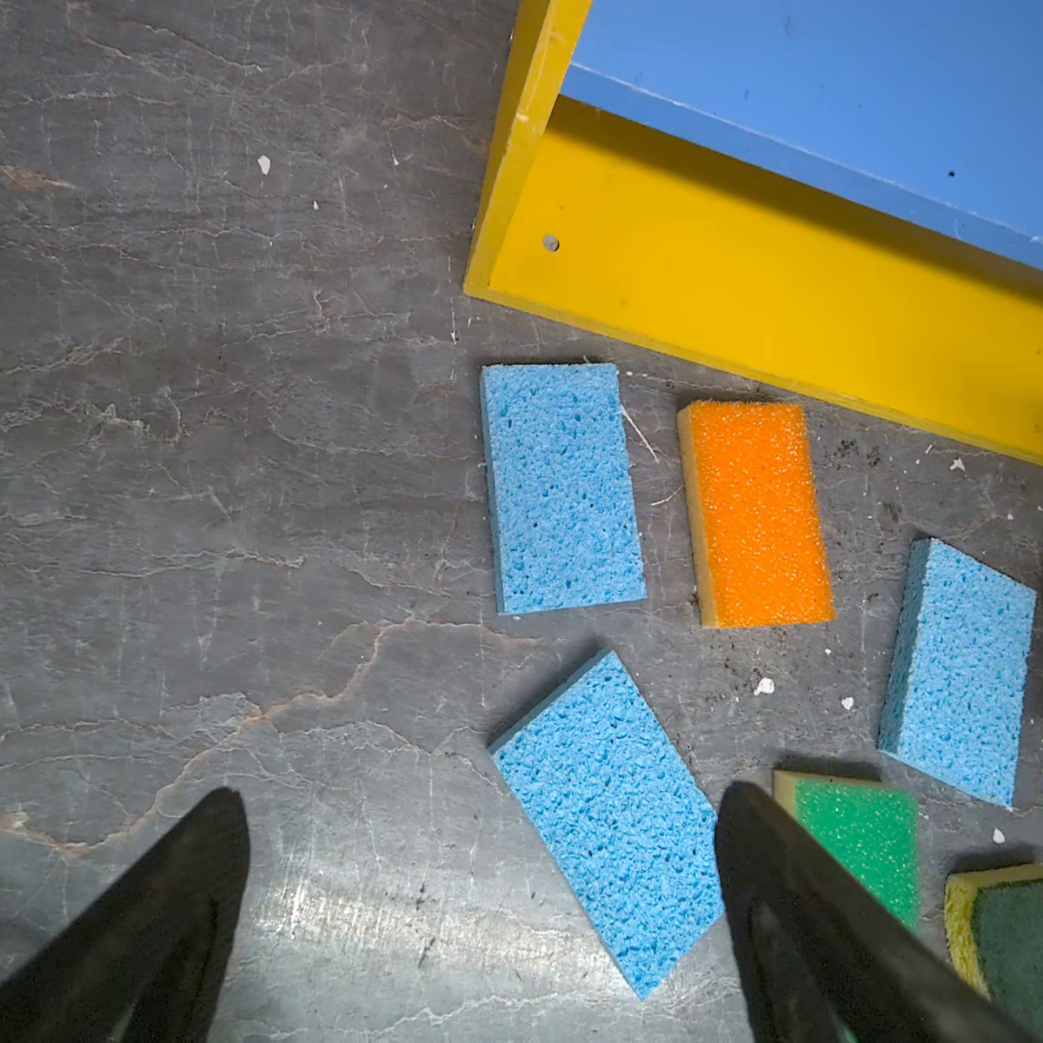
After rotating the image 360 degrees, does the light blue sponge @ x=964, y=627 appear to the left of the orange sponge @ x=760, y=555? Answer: no
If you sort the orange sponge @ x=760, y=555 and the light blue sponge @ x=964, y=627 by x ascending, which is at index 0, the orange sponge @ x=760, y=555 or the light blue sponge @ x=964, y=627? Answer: the orange sponge
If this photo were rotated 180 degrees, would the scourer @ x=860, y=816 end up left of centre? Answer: yes
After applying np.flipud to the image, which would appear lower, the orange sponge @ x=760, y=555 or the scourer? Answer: the orange sponge
